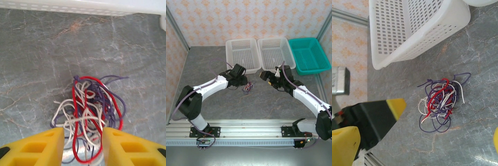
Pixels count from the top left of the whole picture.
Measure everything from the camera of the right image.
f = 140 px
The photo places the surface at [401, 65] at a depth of 44.4 cm.
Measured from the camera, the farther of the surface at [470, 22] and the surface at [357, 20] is the surface at [357, 20].
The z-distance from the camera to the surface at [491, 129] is 20.7 cm.
